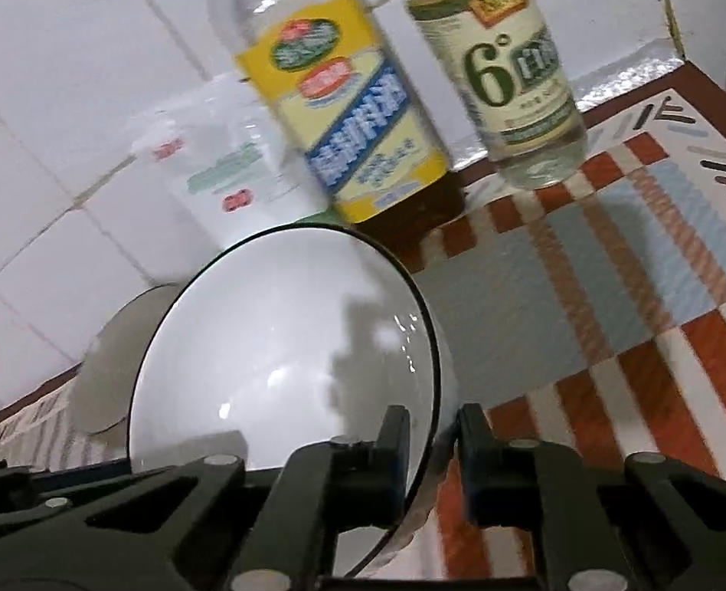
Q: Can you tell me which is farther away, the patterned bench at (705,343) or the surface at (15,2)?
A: surface at (15,2)
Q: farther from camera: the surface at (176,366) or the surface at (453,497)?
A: surface at (453,497)
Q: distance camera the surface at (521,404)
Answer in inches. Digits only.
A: 9.9
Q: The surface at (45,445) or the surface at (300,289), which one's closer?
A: surface at (300,289)
